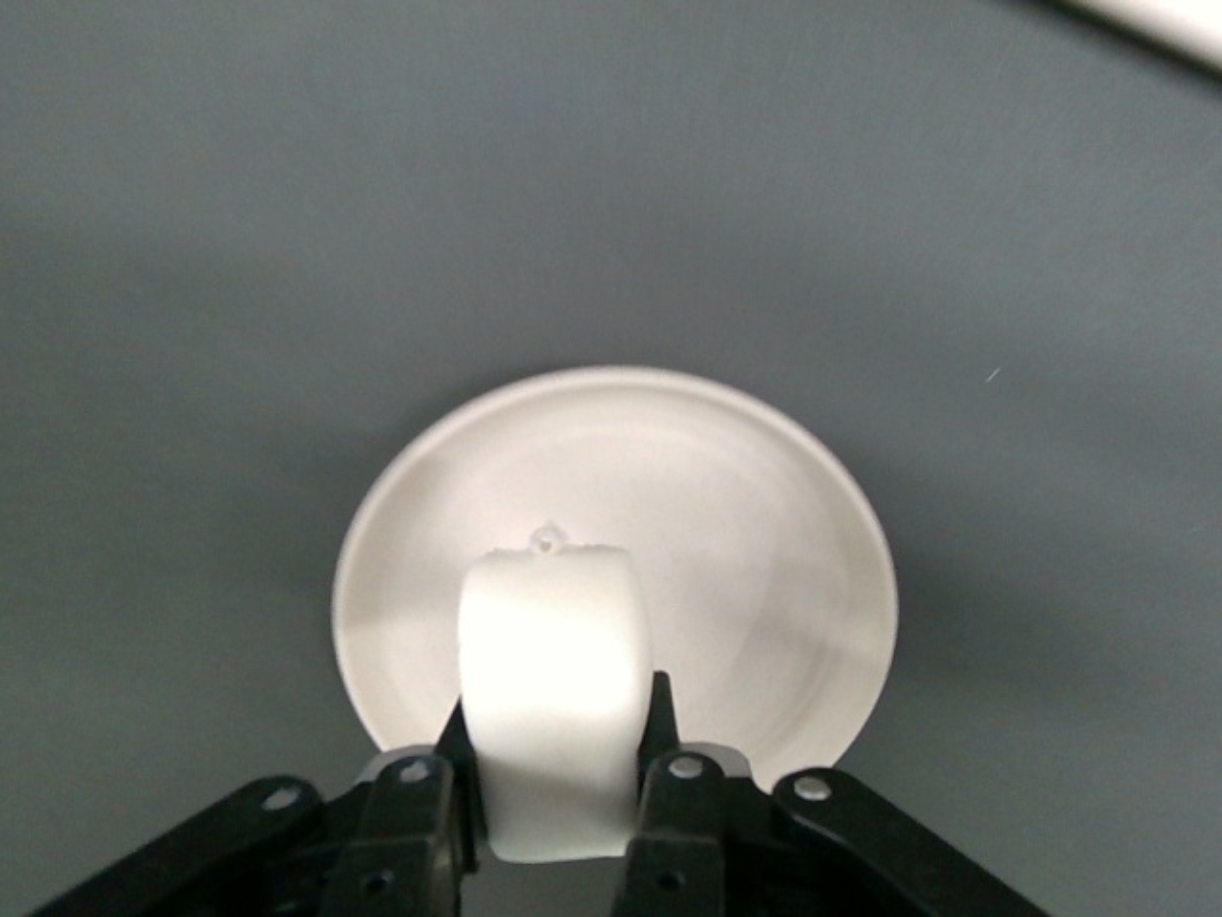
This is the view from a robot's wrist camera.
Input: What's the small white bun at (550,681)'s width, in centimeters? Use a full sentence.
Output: The estimated width of the small white bun at (550,681) is 3.3 cm.
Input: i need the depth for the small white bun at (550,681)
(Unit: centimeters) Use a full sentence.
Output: In camera coordinates, the small white bun at (550,681) has a depth of 13.1 cm.
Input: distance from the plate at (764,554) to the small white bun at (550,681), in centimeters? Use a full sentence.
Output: Taking depth into account, the plate at (764,554) and the small white bun at (550,681) are 15.7 cm apart.
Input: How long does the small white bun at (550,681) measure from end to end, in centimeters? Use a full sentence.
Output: Based on the photo, the length of the small white bun at (550,681) is estimated at 5.6 cm.
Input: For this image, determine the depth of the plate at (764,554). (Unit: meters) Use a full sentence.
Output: The plate at (764,554) appears at a camera distance of 0.274 m.
